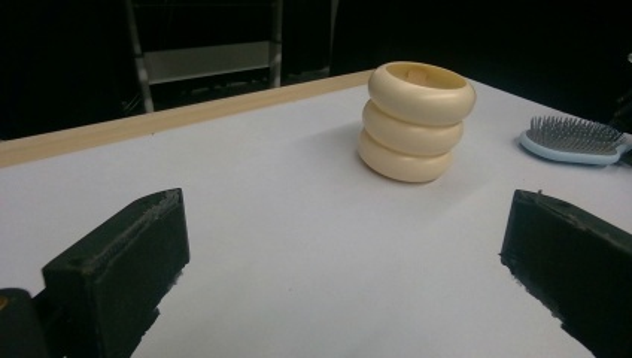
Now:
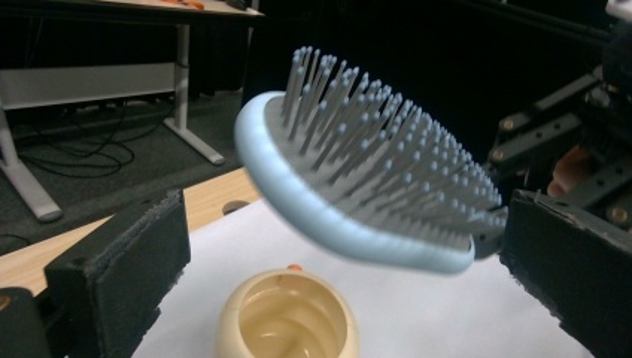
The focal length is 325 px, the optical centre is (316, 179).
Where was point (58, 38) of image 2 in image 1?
[183, 24]
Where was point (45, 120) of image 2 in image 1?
[170, 99]
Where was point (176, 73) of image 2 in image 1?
[271, 50]
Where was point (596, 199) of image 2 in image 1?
out of view
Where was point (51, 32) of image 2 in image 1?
[178, 20]
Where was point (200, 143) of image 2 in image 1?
hidden
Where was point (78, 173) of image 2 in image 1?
hidden
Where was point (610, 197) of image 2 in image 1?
out of view
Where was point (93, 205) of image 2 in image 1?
hidden
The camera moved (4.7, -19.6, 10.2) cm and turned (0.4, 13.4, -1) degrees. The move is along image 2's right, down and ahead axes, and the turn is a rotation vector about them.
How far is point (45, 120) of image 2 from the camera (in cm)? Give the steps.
In image 1: (170, 99)
Lens distortion: small
Corrected for the turn = (170, 99) rotated by (-0.4, -13.4, 1) degrees = (68, 86)
Disparity in y = 86 - 120 = -34 px
Pixels from centre = 86 - 179 = -93 px
Depth = (focal length * move down - pixels from centre * move ahead) / disparity = (325 * (-19.6) - (-93) * 10.2) / (-34) = (-6370 - (-948.6)) / (-34) = -5421.4 / (-34) = 159.5 cm
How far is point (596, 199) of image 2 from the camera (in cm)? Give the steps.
In image 1: out of view, so can't triangulate
Depth: about 14.9 cm
